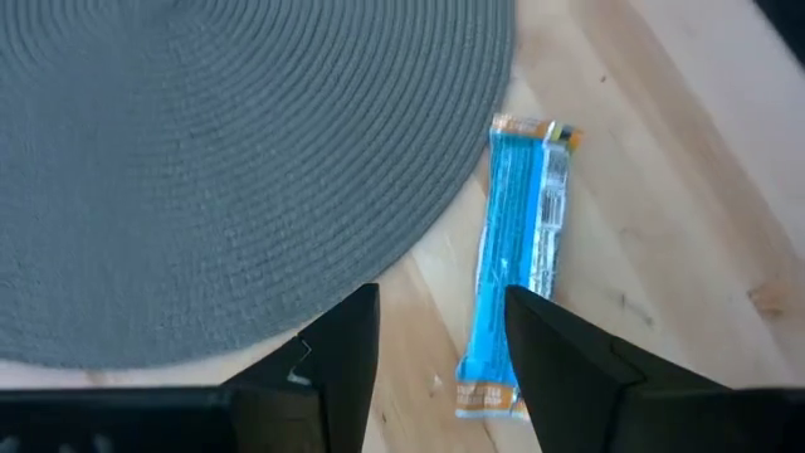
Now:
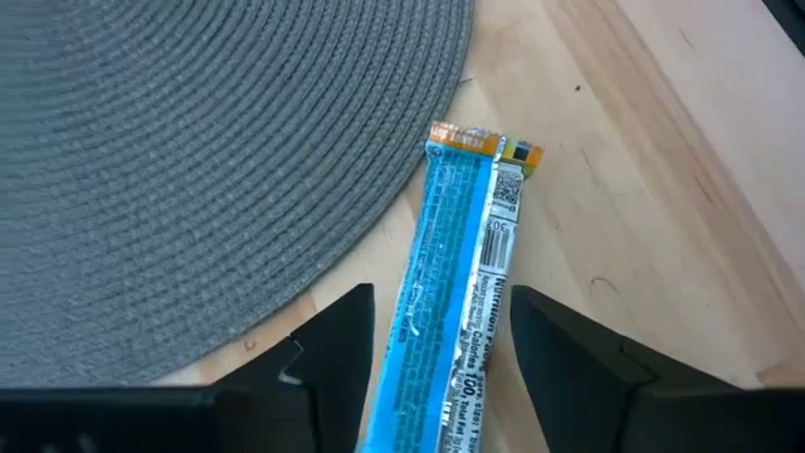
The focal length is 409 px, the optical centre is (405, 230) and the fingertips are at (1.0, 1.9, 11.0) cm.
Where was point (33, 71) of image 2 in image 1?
[166, 89]
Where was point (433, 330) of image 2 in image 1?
[512, 272]
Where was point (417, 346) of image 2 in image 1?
[501, 285]
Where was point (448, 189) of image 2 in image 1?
[512, 166]
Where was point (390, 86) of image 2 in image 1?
[454, 86]
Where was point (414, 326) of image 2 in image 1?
[498, 270]
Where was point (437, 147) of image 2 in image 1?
[499, 134]
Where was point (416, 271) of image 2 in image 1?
[495, 229]
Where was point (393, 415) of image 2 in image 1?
[489, 334]
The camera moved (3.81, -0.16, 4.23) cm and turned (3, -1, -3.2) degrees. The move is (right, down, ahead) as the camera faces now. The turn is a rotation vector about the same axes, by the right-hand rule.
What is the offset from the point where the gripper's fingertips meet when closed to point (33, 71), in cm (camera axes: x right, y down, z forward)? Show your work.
In image 1: (166, 89)
Lens distortion: small
Corrected for the turn = (166, 89) rotated by (-3, 1, 3.2) degrees = (187, 101)
Shift in x = 187 - 33 = 154 px
Pixels from centre = 187 - 405 = -218 px
Depth = (focal length * move right - pixels from centre * move ahead) / shift = (409 * 3.81 - (-218) * 4.23) / 154 = (1558.29 - (-922.14)) / 154 = 2480.43 / 154 = 16.1 cm
Right of the camera: about -14.9 cm
Down from the camera: about -6.4 cm
Offset = (right, down, depth) - fingertips = (-14.9, -6.4, 16.1) - (1.0, 1.9, 11.0) = (-15.9, -8.3, 5.1) cm
Between the fingers? no
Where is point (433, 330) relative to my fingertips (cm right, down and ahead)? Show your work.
In image 1: (512, 272)
Lens distortion: small
Corrected for the turn = (512, 272) rotated by (-3, 1, 3.2) degrees = (517, 300)
Shift in x = 517 - 433 = 84 px
Pixels from centre = 517 - 405 = 112 px
Depth = (focal length * move right - pixels from centre * move ahead) / shift = (409 * 3.81 - 112 * 4.23) / 84 = (1558.29 - 473.76) / 84 = 1084.53 / 84 = 12.9 cm
Right of the camera = (x - centre x) * depth / focal length = (433 - 405) * 12.9 / 409 = 0.9 cm
Down from the camera = (y - centre y) * depth / focal length = (330 - 230) * 12.9 / 409 = 3.2 cm
Offset = (right, down, depth) - fingertips = (0.9, 3.2, 12.9) - (1.0, 1.9, 11.0) = (-0.1, 1.3, 1.9) cm
Between the fingers? no
